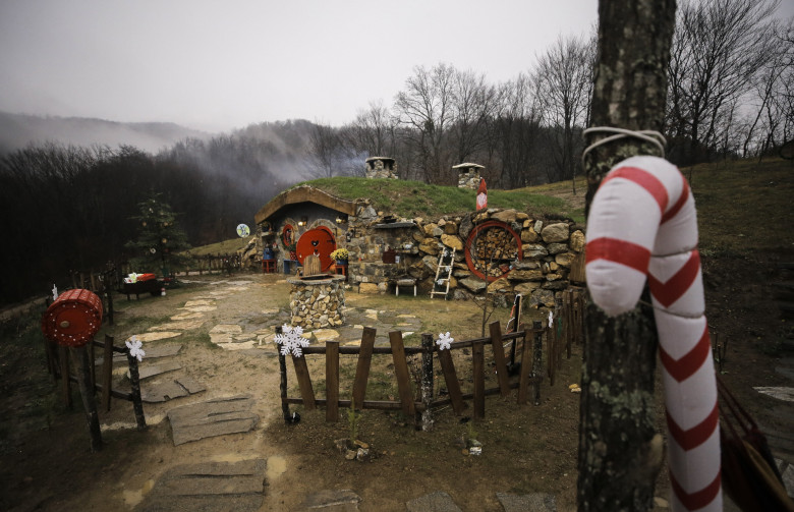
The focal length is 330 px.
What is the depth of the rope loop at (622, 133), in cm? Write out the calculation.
Edge pixels: (584, 149), (666, 141)
Physical size ≈ 34.0 cm
Size in pixels = √((666 − 584)² + (149 − 141)²) = 82 px
Distance = focal length × physical size / size in pixels = 330 × 34.0 / 82 = 136.8 cm
